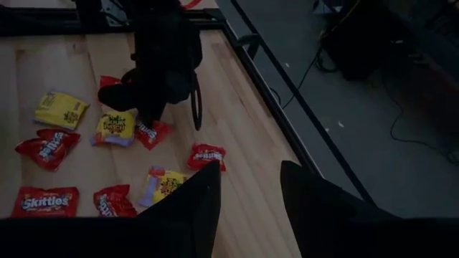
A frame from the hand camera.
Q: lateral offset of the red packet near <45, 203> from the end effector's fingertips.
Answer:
0.304 m to the left
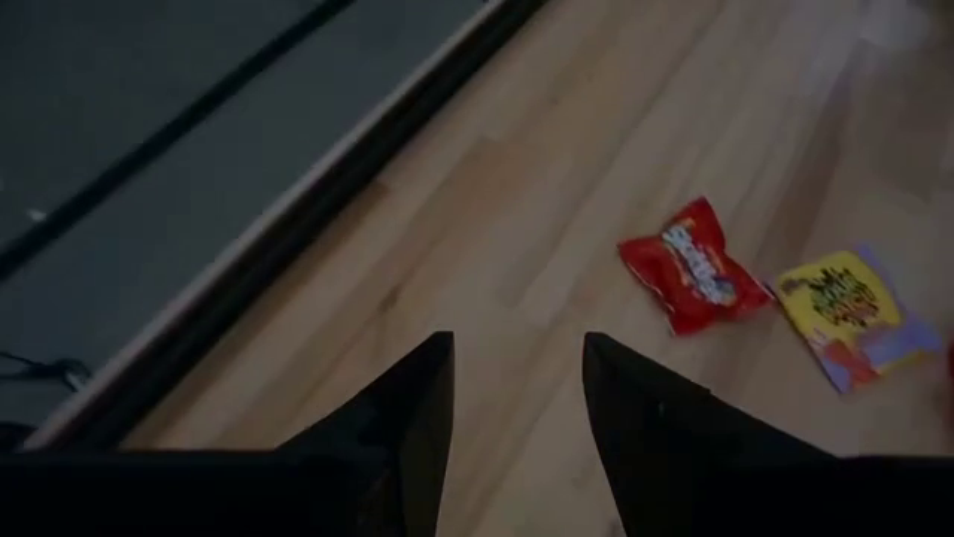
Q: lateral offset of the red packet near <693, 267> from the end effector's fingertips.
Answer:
0.124 m to the right
